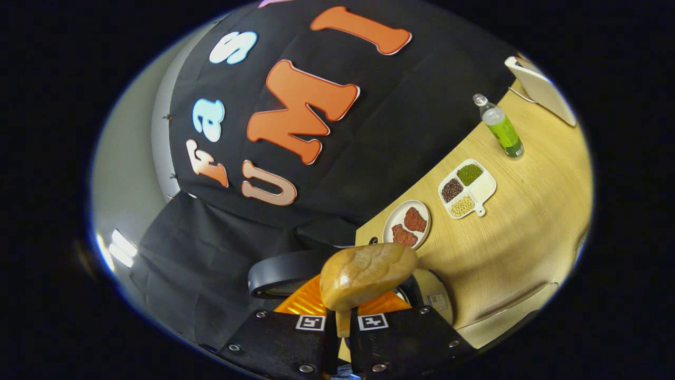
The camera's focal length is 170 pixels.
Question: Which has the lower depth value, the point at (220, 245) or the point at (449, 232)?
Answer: The point at (449, 232).

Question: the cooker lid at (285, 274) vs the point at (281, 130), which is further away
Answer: The point at (281, 130).

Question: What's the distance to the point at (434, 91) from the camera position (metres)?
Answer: Approximately 0.343m.

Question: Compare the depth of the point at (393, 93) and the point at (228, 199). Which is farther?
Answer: The point at (228, 199).

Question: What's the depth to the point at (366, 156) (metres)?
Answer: Approximately 0.562m.

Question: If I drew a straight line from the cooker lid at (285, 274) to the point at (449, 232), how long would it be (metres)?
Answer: Approximately 0.408m.

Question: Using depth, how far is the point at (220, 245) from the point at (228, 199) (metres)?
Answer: Approximately 0.324m.

